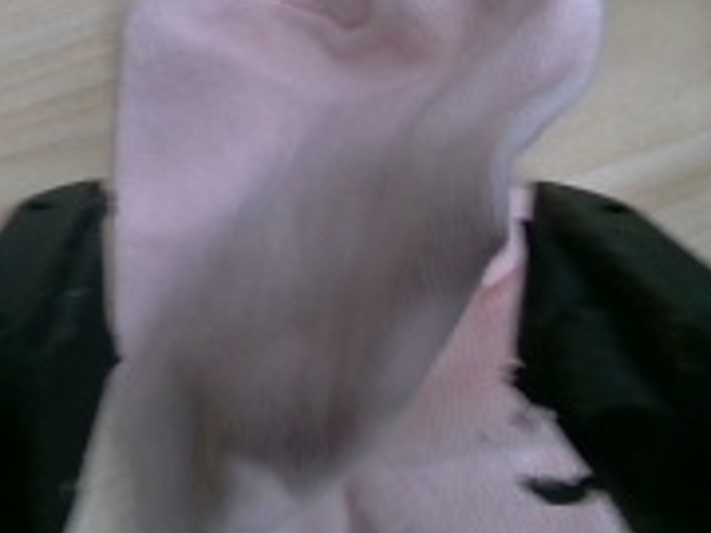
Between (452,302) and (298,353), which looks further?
(298,353)

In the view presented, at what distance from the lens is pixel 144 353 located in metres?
0.140

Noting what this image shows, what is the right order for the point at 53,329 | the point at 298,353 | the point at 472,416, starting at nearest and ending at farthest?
the point at 53,329 < the point at 298,353 < the point at 472,416

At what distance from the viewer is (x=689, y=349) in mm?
77

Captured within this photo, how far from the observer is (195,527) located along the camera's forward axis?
0.146 m

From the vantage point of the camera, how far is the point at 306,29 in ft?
0.423

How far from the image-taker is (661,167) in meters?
0.154

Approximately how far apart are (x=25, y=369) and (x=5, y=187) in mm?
75

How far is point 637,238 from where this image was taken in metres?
0.092

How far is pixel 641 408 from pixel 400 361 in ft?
0.135

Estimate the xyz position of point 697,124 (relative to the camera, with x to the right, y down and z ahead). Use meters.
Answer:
(0.058, -0.024, 0.153)

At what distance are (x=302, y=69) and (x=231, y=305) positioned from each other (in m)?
0.038

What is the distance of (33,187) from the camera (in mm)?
135

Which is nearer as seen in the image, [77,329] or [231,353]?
[77,329]

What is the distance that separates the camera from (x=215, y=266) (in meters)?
0.131

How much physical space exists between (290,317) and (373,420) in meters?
0.020

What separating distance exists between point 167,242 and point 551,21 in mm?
70

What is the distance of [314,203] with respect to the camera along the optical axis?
11.2 cm

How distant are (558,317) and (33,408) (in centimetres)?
5.4

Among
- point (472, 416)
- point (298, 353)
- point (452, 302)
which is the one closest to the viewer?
point (452, 302)

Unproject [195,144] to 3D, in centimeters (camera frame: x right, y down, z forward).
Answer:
(-2.6, -2.0, 13.4)

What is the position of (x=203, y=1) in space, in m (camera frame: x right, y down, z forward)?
(-0.024, -0.041, 0.129)

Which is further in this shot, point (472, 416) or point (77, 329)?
point (472, 416)
